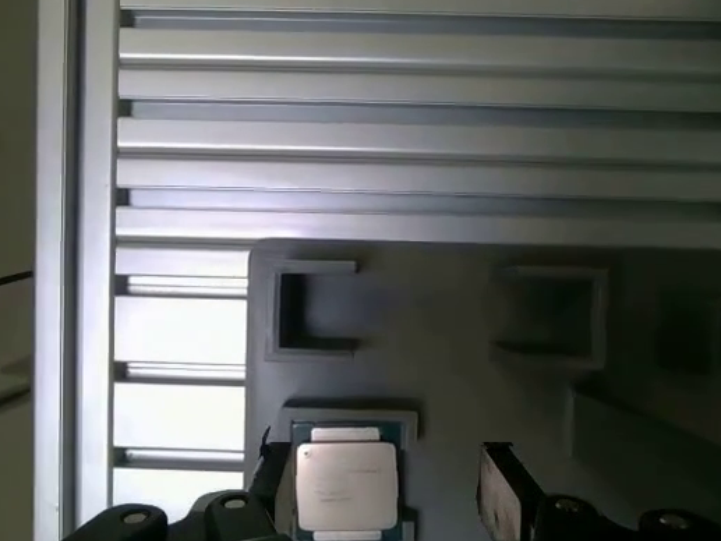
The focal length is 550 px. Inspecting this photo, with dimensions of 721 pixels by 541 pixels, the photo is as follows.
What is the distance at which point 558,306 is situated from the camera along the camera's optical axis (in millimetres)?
239

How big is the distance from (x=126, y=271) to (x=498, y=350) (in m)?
0.170

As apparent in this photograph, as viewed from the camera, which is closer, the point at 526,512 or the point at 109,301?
the point at 526,512

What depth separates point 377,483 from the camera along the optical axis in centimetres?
22.5

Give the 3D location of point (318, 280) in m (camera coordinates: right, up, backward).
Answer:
(-0.018, -0.005, -0.241)

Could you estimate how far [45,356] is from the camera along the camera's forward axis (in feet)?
0.801

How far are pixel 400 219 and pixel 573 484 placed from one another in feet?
0.460

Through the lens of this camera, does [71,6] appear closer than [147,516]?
No

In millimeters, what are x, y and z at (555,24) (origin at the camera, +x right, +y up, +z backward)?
(87, 109, -250)

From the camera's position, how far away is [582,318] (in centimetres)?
21.5

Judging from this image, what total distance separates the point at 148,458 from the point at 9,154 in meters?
1.029

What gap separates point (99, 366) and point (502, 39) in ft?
0.766

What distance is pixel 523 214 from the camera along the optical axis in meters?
0.250

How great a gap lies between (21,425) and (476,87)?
3.761ft

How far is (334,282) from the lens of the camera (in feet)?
0.792

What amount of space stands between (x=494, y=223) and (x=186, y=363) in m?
0.152

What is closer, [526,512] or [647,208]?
[526,512]

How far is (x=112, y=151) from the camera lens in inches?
9.70

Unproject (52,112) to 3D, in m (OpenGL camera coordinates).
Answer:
(-0.139, 0.071, -0.245)

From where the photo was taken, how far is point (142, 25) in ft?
0.814

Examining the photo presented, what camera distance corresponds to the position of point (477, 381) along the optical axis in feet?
0.793
